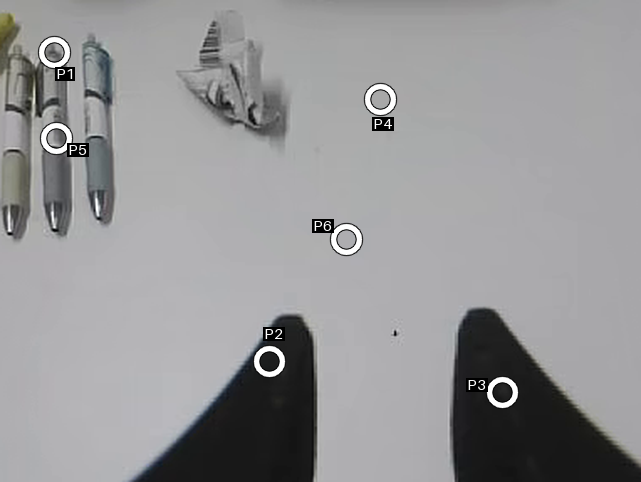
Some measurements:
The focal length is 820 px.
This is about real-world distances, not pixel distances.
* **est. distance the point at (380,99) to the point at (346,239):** 4 inches
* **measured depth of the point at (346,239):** 16 inches
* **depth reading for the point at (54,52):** 20 inches
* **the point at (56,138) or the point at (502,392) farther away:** the point at (56,138)
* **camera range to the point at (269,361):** 4 inches
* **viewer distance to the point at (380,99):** 18 inches
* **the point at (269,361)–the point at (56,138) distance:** 16 inches
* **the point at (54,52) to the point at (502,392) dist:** 19 inches
